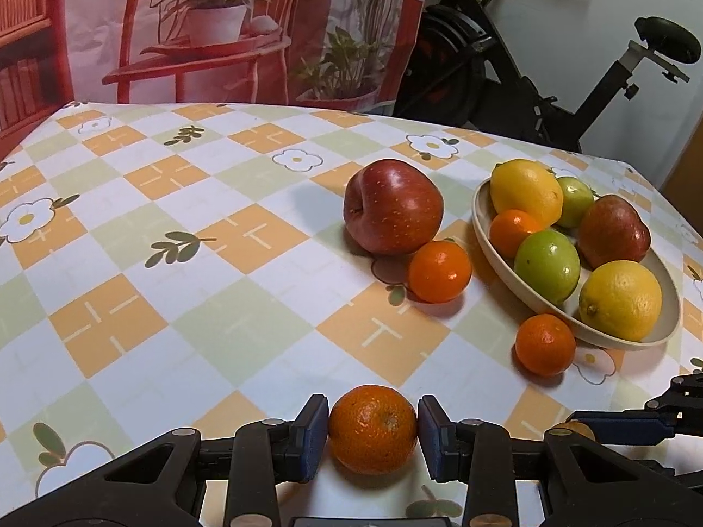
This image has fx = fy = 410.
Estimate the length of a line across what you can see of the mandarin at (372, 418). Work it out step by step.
Real size ≈ 3.5 cm
Edges: (372, 385), (372, 475)
Apparent size = 475 - 385 = 90 px
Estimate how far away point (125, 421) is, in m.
0.157
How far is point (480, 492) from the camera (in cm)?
6.7
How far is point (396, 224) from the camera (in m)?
0.226
